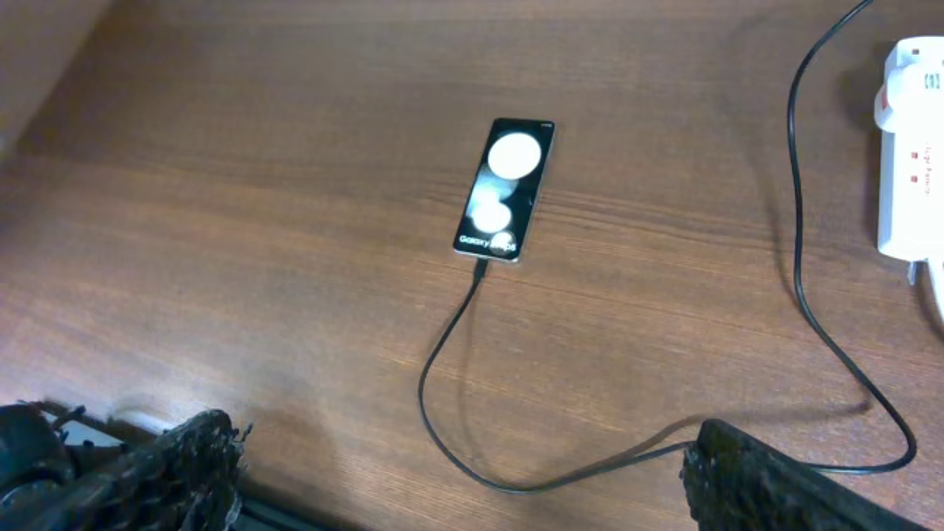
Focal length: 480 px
1. The gripper needs to line up with the phone; what side-to-side move does that take in millimetres? Digits only. Use signs: + is left.
-34
2. What is the forward (approach-axis) distance from the jaw tips to the phone in millimetres? Digits only.
409
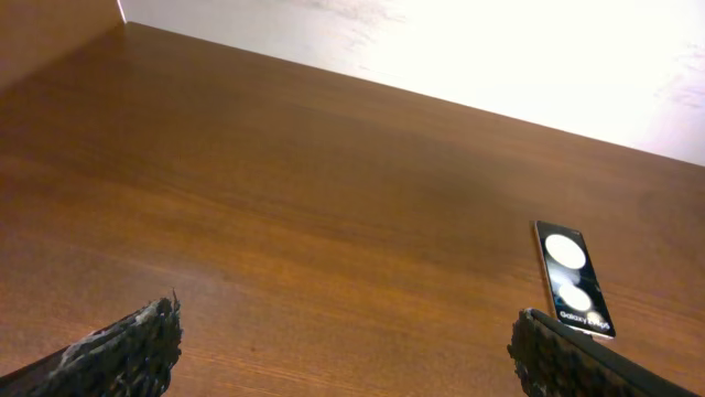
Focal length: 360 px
3. The gripper needs to line up with the phone; what side-to-side move does that take in millimetres? Digits only. Count left as positive.
-278
4. What is the forward (approach-axis) distance from the jaw tips to the phone in millimetres? Digits only.
257
